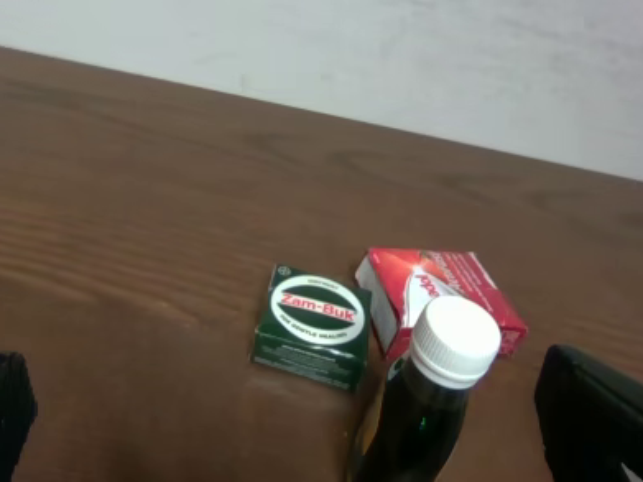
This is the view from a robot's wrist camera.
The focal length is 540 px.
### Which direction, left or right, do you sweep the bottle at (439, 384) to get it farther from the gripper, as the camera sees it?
right

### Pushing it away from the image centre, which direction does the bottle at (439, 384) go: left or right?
right

